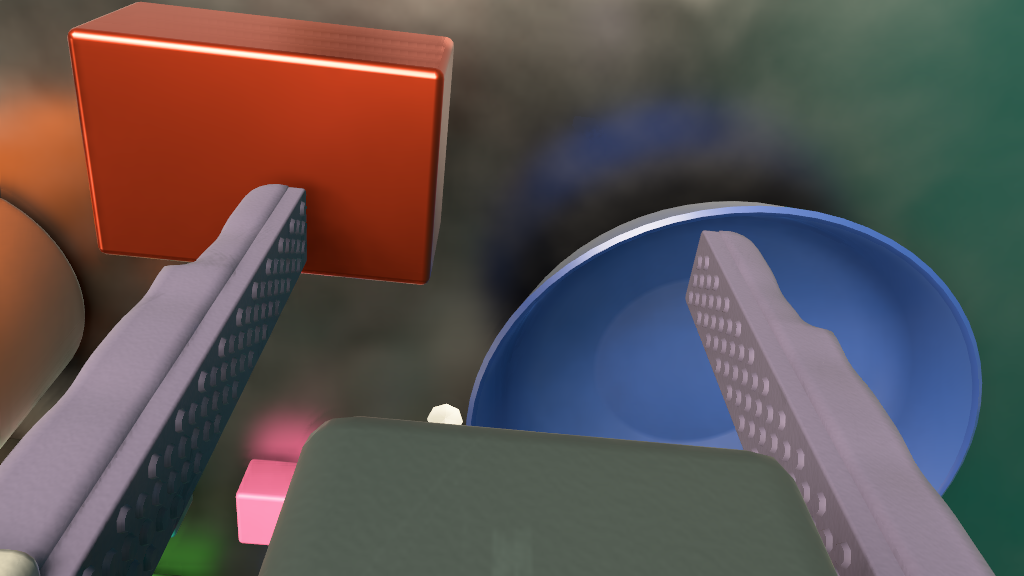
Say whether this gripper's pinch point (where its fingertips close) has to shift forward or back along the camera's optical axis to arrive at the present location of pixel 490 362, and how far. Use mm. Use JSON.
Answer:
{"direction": "forward", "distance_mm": 70}

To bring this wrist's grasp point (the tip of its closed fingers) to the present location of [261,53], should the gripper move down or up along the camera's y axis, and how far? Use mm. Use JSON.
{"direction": "up", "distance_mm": 38}

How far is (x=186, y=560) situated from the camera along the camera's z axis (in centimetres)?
34.7

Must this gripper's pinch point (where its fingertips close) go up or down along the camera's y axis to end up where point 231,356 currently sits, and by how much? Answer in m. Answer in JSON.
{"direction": "down", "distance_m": 0.019}

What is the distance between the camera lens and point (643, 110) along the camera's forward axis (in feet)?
0.832

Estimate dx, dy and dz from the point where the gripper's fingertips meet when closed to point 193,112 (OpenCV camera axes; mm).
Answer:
(-64, -27, -3)

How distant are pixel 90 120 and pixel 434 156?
0.233ft

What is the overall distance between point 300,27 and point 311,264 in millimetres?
54

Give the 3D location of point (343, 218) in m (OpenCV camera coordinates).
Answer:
(-0.037, -0.015, 0.176)

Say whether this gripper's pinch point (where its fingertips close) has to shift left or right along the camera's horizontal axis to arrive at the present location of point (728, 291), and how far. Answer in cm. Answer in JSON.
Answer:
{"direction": "right", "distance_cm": 4.1}

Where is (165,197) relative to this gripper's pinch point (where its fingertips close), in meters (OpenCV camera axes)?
(-0.073, -0.011, 0.006)

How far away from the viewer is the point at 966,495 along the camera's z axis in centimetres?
33.1

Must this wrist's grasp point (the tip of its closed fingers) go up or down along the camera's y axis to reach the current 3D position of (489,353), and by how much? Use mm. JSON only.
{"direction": "down", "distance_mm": 28}

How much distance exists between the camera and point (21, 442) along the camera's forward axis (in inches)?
3.53

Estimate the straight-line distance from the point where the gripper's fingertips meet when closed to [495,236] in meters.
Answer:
0.106

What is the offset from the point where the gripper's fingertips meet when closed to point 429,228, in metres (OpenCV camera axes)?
(-0.016, -0.004, 0.010)

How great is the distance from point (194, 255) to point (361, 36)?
6.2cm

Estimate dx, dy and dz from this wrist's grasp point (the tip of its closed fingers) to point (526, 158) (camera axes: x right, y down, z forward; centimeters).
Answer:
(0.7, -3.3, 9.3)

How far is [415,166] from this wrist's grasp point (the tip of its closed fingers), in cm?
2.5

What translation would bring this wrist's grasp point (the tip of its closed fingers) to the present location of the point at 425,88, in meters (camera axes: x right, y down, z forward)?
(-0.016, -0.031, -0.006)
